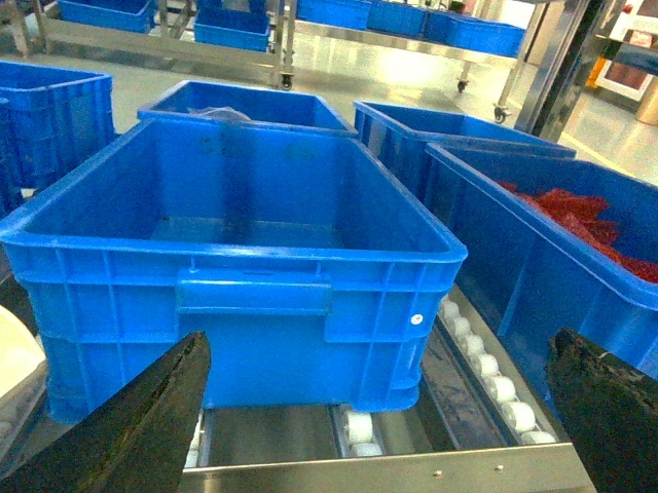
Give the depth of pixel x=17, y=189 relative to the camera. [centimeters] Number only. 63.6
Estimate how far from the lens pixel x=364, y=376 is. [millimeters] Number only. 345
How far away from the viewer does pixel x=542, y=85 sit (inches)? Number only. 37.5
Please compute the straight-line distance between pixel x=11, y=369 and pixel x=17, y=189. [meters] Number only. 0.434
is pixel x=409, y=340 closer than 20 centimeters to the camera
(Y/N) N
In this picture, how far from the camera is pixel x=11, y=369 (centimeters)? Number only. 32.7
